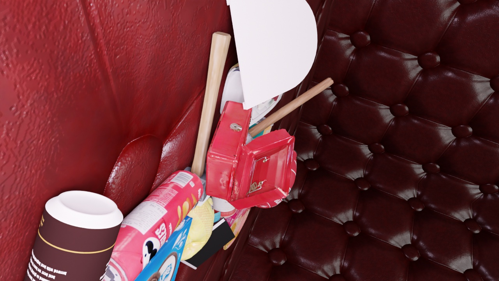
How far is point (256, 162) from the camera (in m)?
0.600
